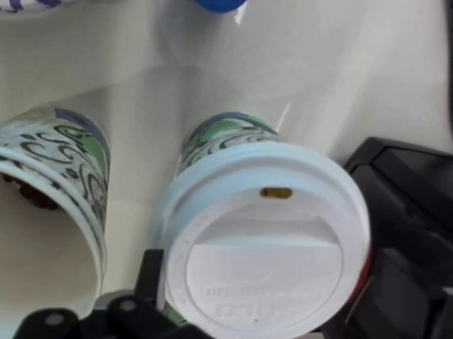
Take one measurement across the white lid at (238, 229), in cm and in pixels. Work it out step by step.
True size: about 9.3 cm
Edge pixels: (166, 189), (352, 294)
Size in pixels = sqrt((352 - 166)^2 + (294 - 189)^2) = 214 px
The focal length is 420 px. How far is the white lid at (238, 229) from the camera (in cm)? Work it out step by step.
Depth = focal length * true size / size in pixels = 420 * 9.3 / 214 = 18.3 cm
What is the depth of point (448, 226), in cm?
19.2
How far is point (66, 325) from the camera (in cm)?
10.9
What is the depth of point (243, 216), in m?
0.162
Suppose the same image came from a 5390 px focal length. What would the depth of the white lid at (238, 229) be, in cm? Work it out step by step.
Depth = focal length * true size / size in pixels = 5390 * 9.3 / 214 = 234.2 cm
